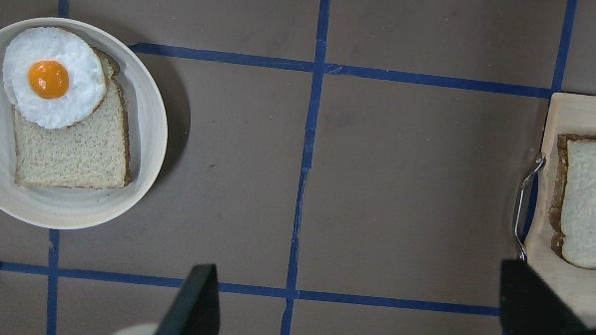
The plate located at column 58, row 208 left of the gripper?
yes
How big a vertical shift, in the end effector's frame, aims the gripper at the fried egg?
2.3 in up
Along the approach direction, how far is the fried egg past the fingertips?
10.3 in
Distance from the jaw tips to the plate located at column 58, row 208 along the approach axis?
11.3 in
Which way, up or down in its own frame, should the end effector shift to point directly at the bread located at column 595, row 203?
down
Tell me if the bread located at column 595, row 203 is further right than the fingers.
yes
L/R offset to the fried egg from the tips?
10.0 in left
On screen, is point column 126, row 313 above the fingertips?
no
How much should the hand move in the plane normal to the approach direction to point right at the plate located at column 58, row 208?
10.7 in left, then 3.0 in down
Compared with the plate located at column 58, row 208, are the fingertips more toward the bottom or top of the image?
bottom
